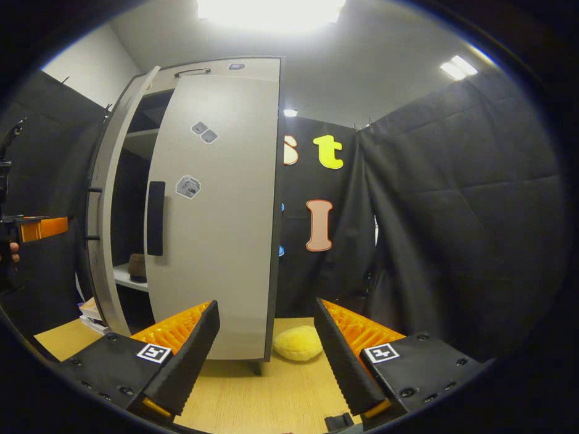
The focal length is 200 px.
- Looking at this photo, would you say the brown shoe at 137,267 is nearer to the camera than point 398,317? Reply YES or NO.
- YES
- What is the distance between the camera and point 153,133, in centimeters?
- 38.4 cm
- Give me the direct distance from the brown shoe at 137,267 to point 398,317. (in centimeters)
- 109.4 cm
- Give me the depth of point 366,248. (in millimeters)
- 1079 mm
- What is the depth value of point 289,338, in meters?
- 0.538 m
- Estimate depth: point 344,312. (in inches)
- 4.7 in
